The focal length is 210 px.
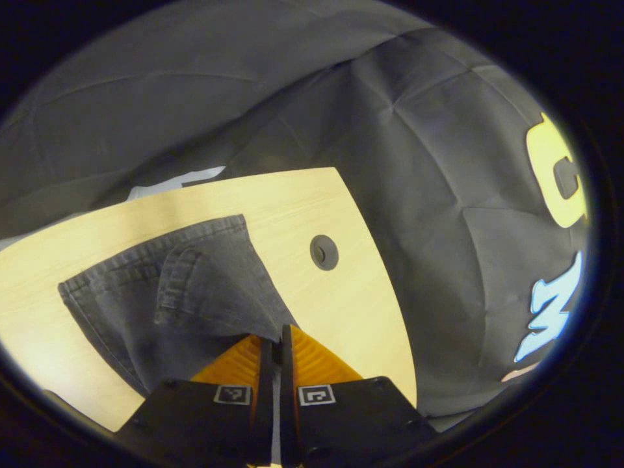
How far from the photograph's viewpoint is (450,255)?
0.48 meters

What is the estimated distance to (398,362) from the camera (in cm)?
38.1

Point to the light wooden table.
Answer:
[57, 260]

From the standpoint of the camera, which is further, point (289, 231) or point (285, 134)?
point (285, 134)

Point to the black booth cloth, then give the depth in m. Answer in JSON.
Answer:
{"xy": [448, 195], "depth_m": 0.467}

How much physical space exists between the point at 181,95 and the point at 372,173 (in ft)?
2.27

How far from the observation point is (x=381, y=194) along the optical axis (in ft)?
1.98

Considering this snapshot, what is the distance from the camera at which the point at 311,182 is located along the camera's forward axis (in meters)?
0.39

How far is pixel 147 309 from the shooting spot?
0.458 feet

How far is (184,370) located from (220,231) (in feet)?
0.59

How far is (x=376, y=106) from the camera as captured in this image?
546mm

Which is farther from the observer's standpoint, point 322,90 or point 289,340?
point 322,90

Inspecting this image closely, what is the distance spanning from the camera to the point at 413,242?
550 millimetres

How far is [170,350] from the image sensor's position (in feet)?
0.43

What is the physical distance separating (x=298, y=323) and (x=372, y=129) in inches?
25.70

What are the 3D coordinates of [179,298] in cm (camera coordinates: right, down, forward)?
(-11.4, 6.5, 14.7)

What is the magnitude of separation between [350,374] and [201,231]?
21.0 centimetres

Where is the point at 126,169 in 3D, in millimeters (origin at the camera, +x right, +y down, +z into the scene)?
(-731, -312, 550)

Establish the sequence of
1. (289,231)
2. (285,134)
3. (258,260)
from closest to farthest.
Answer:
(258,260) → (289,231) → (285,134)
